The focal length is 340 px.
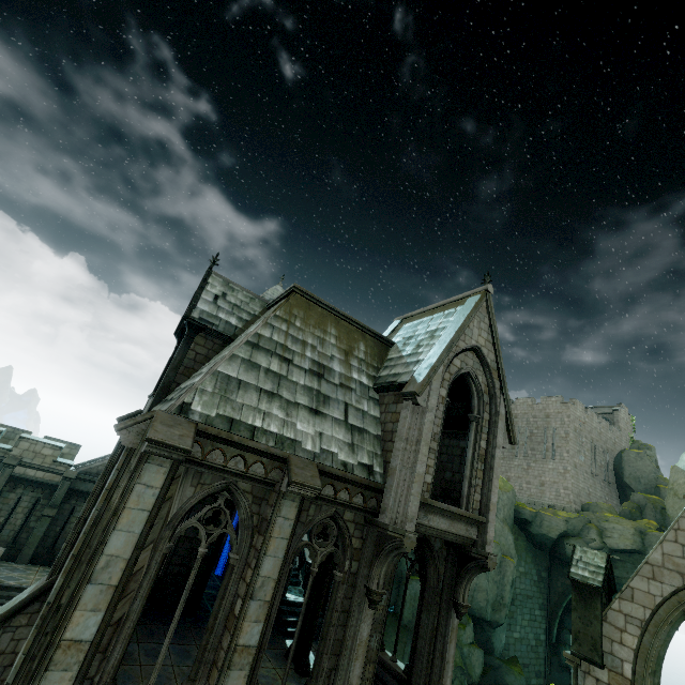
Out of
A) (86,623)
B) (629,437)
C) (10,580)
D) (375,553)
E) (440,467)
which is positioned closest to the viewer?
(86,623)

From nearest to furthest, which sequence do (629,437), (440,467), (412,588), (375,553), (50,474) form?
1. (375,553)
2. (440,467)
3. (50,474)
4. (412,588)
5. (629,437)

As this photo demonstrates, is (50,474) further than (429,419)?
Yes

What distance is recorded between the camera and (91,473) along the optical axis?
845 inches

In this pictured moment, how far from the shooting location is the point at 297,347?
11664 mm

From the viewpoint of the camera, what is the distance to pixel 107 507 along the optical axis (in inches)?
274

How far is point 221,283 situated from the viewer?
573 inches

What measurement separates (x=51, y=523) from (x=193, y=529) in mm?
13071

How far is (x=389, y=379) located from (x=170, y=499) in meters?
7.73

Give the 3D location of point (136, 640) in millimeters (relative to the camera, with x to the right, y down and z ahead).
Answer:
(-6392, 9247, 10625)

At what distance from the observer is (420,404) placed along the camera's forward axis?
1091cm

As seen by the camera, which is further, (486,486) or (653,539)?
(653,539)

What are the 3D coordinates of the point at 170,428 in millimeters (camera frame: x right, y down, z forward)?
(-3670, 1841, 7316)

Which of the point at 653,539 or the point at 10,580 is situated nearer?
the point at 10,580

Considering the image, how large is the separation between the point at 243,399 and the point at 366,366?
5663mm

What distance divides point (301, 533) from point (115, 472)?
4.87 m

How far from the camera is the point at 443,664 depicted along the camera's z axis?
10.7m

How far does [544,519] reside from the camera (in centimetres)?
3078

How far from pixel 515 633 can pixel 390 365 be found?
30133mm

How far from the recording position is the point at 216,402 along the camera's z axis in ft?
28.6

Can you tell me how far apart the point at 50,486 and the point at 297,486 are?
2069cm

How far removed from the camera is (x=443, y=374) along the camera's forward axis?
11711 mm

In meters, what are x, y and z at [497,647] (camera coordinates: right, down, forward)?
(11.95, 23.52, 26.45)
